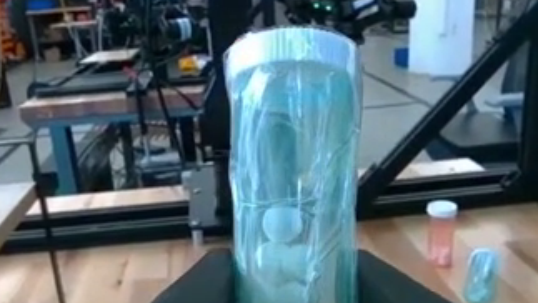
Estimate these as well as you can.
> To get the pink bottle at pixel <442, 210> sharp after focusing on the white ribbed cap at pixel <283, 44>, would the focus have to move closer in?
no
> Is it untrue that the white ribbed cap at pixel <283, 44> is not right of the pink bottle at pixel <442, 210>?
no
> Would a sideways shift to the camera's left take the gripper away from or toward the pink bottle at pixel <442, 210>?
away from
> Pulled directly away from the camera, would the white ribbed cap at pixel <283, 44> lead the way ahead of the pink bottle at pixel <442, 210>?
no
